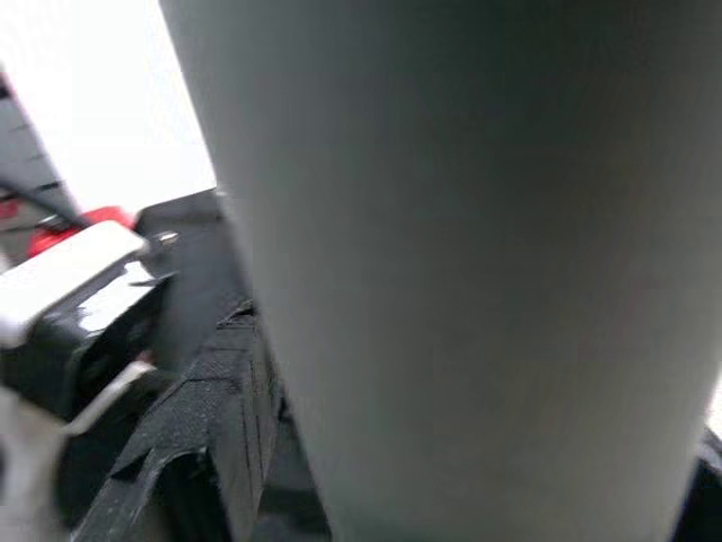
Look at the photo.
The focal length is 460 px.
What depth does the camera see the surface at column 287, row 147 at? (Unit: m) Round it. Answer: About 0.04 meters from the camera.
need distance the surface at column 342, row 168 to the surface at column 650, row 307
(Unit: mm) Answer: They're about 34 millimeters apart.
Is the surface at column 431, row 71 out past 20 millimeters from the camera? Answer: yes
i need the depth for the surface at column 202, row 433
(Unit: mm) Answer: Somewhere near 62 millimeters.
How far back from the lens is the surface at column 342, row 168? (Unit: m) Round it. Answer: Its depth is about 0.04 meters.
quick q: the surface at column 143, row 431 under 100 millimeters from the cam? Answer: yes
